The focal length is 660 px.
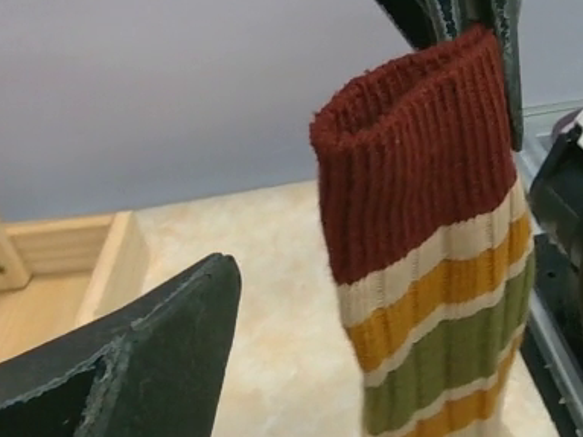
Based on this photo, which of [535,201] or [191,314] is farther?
[535,201]

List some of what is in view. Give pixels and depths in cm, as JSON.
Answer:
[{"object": "banded sock", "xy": [434, 280], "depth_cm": 16.3}]

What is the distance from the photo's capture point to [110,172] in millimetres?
723

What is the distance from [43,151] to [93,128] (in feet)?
0.19

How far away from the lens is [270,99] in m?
0.68

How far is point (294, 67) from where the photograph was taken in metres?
0.66

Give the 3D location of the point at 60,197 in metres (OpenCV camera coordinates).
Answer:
(-0.237, -0.024, 0.738)

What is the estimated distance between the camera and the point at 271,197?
653 millimetres

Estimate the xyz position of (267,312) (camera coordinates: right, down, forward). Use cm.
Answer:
(-1.7, 7.4, 53.3)

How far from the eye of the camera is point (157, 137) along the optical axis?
27.64 inches

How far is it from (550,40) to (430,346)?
0.58m

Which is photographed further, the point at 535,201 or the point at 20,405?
the point at 535,201

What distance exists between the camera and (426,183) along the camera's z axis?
0.15 meters

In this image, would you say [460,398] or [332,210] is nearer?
[332,210]

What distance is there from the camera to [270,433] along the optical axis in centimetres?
44.7

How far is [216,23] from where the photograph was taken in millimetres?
635

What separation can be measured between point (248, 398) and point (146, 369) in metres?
0.38

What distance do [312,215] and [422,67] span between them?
47.7 cm
